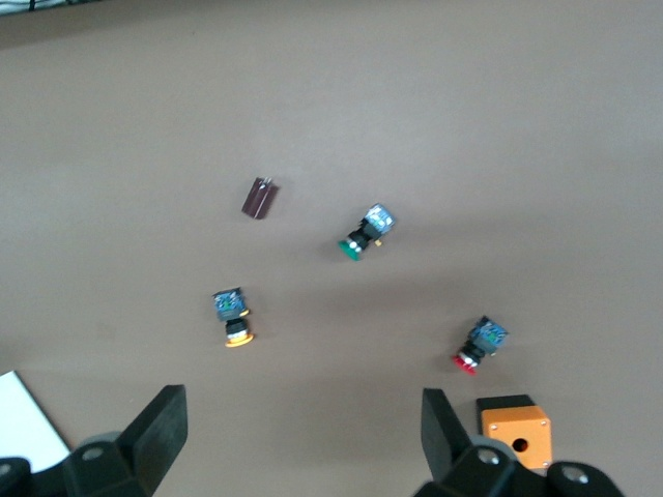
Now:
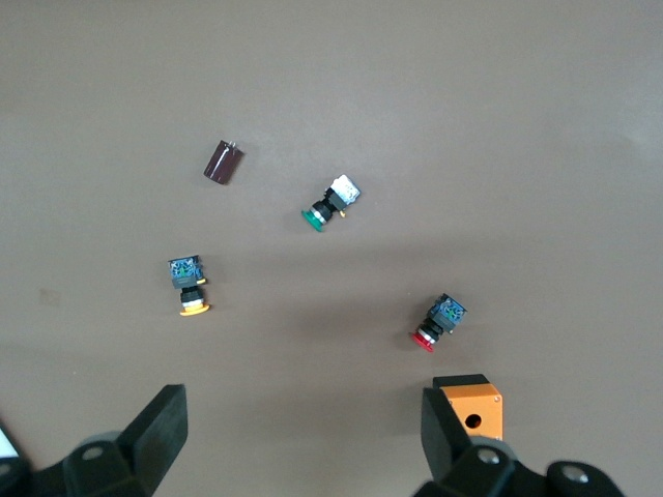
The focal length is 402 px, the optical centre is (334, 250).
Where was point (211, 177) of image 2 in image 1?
[249, 213]
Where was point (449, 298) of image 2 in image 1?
[489, 321]
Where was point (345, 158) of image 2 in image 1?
[378, 187]
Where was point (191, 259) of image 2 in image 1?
[233, 292]
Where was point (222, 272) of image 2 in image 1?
[263, 303]
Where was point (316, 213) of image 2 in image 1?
[352, 243]
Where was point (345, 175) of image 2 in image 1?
[379, 204]
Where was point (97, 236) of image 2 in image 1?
[145, 273]
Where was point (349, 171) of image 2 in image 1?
[383, 199]
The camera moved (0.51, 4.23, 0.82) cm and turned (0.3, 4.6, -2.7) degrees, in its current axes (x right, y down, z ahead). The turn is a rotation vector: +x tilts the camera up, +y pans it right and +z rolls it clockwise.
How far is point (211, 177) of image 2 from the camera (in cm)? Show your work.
In image 1: (249, 213)
Lens distortion: small
With the camera's turn undone = (249, 213) rotated by (-0.3, -4.6, 2.7) degrees = (217, 210)
Disparity in y = 210 - 177 = 33 px
Pixels from centre = 210 - 250 = -40 px
Depth = (focal length * move down - pixels from centre * move ahead) / disparity = (402 * 4.23 - (-40) * 0.82) / 33 = (1700.46 - (-32.8)) / 33 = 1733.26 / 33 = 52.5 cm
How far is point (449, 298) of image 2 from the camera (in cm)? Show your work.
In image 1: (489, 321)
Lens distortion: small
With the camera's turn undone = (489, 321) rotated by (-0.3, -4.6, 2.7) degrees = (450, 328)
Disparity in y = 328 - 298 = 30 px
Pixels from centre = 328 - 250 = 78 px
Depth = (focal length * move down - pixels from centre * move ahead) / disparity = (402 * 4.23 - 78 * 0.82) / 30 = (1700.46 - 63.96) / 30 = 1636.5 / 30 = 54.5 cm
